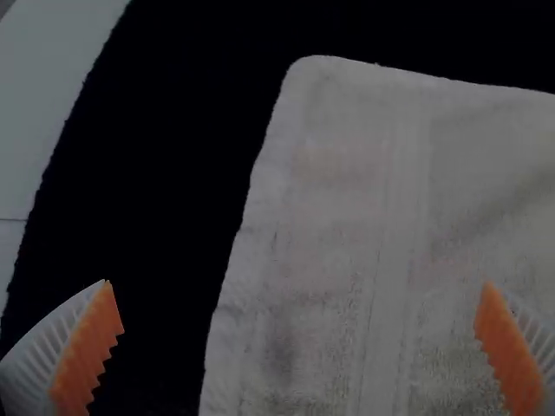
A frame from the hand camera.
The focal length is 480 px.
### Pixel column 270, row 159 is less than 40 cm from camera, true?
Yes.

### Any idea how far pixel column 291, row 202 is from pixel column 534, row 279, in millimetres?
About 128 mm.

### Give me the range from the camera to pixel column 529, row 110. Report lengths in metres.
About 0.259 m.

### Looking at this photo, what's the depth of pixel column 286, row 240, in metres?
About 0.227 m.

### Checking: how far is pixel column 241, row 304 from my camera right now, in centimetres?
About 21.2 cm.

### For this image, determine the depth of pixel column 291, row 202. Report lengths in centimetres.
About 23.6 cm.

